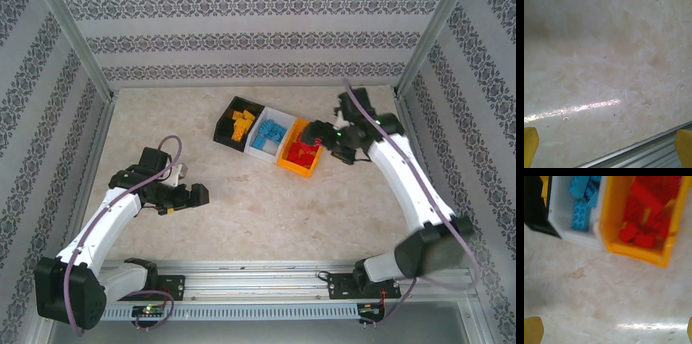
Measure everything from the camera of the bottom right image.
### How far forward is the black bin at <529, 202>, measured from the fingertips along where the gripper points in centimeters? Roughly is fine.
33 cm.

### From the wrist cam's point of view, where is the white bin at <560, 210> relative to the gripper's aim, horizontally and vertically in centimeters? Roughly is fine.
11 cm left, 5 cm up.

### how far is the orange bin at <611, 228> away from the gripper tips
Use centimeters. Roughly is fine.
20 cm.

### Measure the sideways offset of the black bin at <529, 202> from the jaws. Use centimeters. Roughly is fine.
21 cm left.

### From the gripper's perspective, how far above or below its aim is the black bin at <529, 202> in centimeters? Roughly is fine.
6 cm up.

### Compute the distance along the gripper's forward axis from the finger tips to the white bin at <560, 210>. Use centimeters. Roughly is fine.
26 cm.

